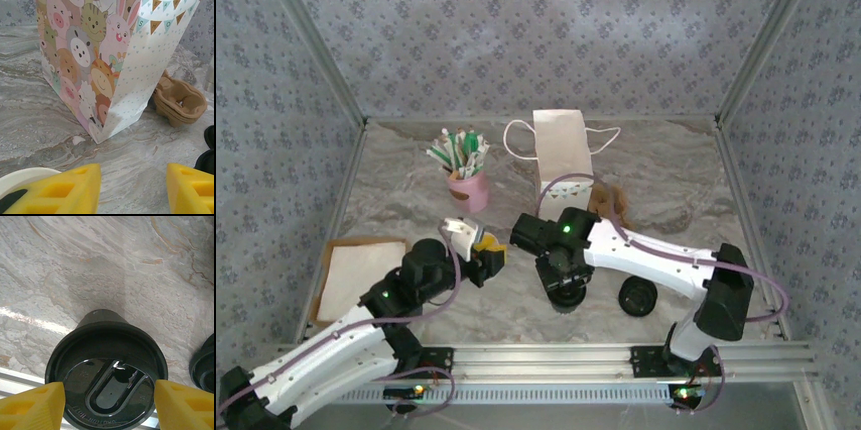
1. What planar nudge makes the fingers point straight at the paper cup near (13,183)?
3.8 in to the left, 1.7 in down
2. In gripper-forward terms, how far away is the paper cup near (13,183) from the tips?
1.2 in
